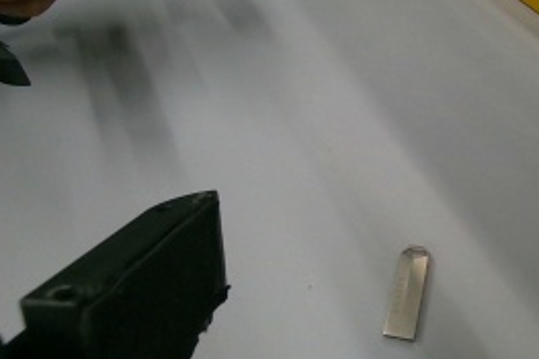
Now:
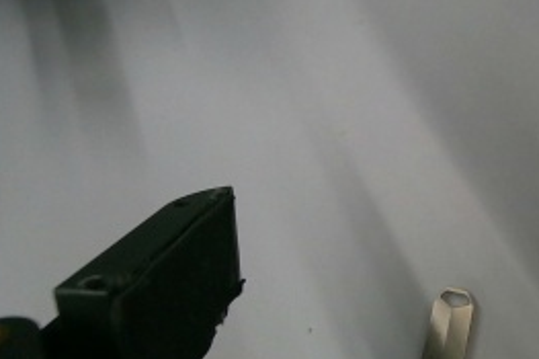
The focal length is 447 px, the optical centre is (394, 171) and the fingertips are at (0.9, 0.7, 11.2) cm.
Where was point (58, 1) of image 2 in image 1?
[111, 71]
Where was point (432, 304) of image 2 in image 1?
[398, 260]
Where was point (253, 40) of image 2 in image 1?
[261, 88]
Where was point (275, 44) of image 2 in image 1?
[278, 90]
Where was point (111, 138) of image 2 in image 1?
[156, 164]
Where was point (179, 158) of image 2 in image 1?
[207, 176]
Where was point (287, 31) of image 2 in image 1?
[287, 80]
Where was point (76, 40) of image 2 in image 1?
[127, 97]
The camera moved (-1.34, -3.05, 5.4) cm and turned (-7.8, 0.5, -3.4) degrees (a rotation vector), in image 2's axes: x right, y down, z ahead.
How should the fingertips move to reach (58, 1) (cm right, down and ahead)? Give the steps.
In image 1: (111, 71)
Lens distortion: small
Without the rotation = (111, 71) rotated by (7.8, -0.5, 3.4) degrees = (101, -14)
Disparity in x = 101 - 58 = 43 px
Pixels from centre = 101 - 394 = -293 px
Depth = (focal length · move right - pixels from centre · move ahead) / disparity = (447 · (-1.34) - (-293) · 5.4) / 43 = (-598.98 - (-1582.2)) / 43 = 983.22 / 43 = 22.9 cm
Right of the camera ≈ -17.5 cm
Down from the camera ≈ -8.8 cm
From the fingertips = (right, down, depth) - fingertips = (-17.5, -8.8, 22.9) - (0.9, 0.7, 11.2) = (-18.4, -9.5, 11.7) cm
If I closed now, would that point be between the fingertips? no
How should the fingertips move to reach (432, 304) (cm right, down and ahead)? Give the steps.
In image 1: (398, 260)
Lens distortion: small
Without the rotation = (398, 260) rotated by (7.8, -0.5, 3.4) degrees = (391, 198)
Disparity in y = 198 - 304 = -106 px
Pixels from centre = 198 - 171 = 27 px
Depth = (focal length · move down - pixels from centre · move ahead) / disparity = (447 · (-3.05) - 27 · 5.4) / (-106) = (-1363.35 - 145.8) / (-106) = -1509.15 / (-106) = 14.2 cm
Right of the camera = (x - centre x) · depth / focal length = (432 - 394) · 14.2 / 447 = 1.2 cm
Down from the camera = (y - centre y) · depth / focal length = (304 - 171) · 14.2 / 447 = 4.2 cm
From the fingertips = (right, down, depth) - fingertips = (1.2, 4.2, 14.2) - (0.9, 0.7, 11.2) = (0.3, 3.5, 3.0) cm
If I closed now, would that point be between the fingertips? no
